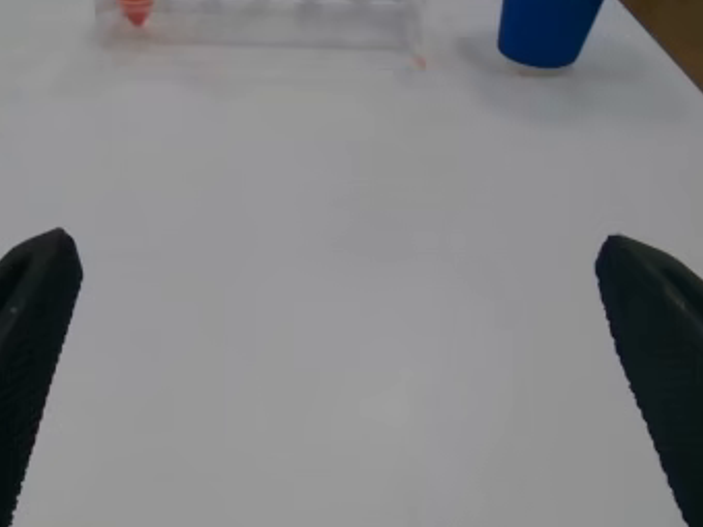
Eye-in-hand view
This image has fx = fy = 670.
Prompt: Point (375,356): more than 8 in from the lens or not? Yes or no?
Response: yes

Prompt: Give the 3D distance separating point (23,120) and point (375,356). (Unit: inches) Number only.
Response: 11.1

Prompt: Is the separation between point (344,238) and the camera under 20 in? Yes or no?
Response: yes

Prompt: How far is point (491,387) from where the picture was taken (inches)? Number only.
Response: 11.3

